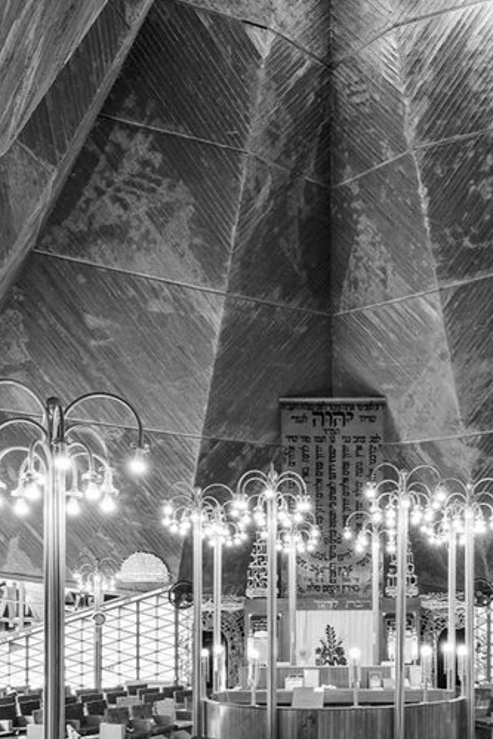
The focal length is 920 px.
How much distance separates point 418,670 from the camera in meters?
21.7

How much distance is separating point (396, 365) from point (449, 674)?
7928 millimetres

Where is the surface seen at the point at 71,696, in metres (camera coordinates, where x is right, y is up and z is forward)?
(-3.42, -6.46, 17.81)

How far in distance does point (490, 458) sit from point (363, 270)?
5594 mm

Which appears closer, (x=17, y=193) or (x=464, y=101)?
(x=17, y=193)

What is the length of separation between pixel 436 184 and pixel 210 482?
376 inches

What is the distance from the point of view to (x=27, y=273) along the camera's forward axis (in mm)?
20538

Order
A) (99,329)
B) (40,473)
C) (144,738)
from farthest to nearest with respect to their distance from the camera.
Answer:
(99,329) → (144,738) → (40,473)

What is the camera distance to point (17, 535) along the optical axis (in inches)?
898

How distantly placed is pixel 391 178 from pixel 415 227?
3.82 ft

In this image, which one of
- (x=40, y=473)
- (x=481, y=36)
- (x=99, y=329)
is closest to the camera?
(x=40, y=473)

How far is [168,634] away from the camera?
84.0 ft

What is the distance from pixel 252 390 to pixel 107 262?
508 cm

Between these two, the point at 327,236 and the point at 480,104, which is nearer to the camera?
the point at 480,104

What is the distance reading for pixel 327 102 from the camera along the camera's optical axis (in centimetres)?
2113

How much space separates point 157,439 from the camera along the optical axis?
22.7 m

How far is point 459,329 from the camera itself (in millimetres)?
20874

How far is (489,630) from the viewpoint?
24915mm

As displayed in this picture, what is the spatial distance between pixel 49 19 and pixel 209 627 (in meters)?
19.4

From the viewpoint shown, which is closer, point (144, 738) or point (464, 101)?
point (144, 738)

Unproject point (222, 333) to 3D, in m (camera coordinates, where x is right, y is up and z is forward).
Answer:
(-0.49, 0.75, 21.66)

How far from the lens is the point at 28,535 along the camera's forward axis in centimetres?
2282

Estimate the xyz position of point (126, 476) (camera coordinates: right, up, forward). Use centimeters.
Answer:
(-290, -268, 2277)
